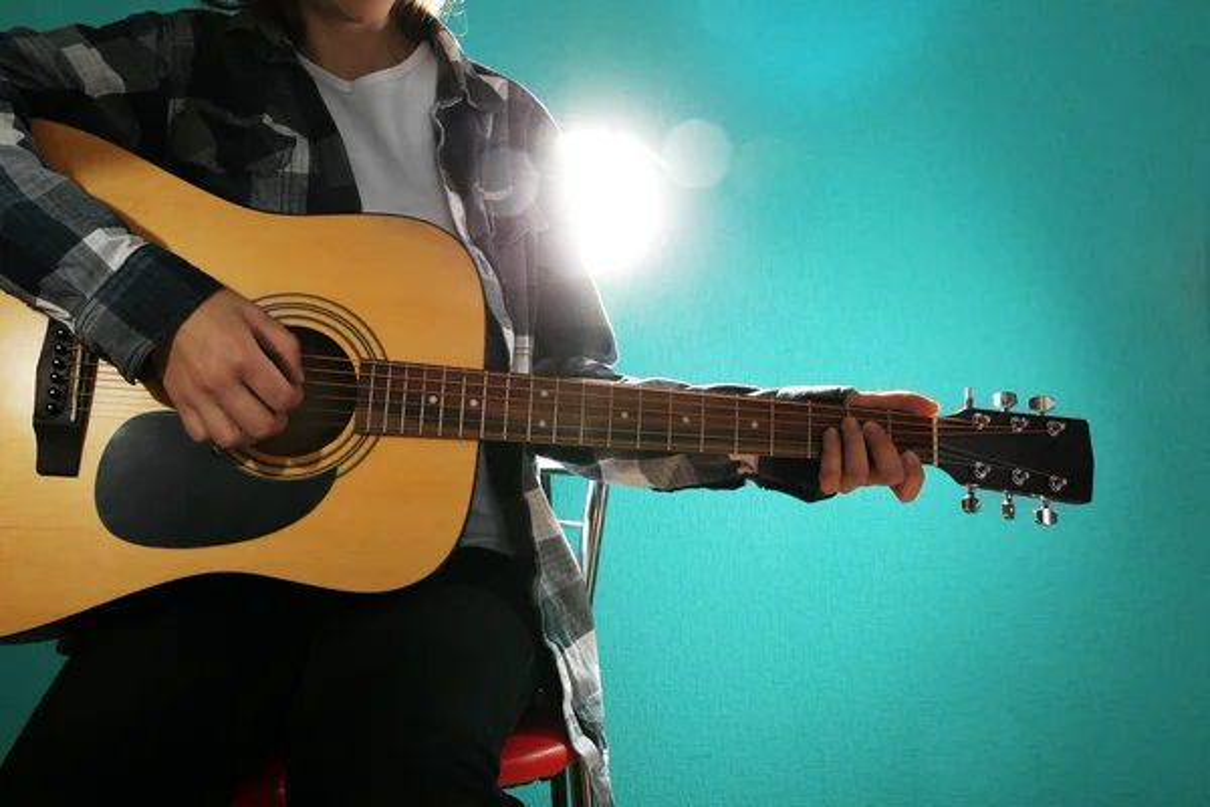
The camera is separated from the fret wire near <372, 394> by 894 millimetres.
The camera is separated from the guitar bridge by 858 millimetres.
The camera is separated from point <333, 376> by 904 millimetres.
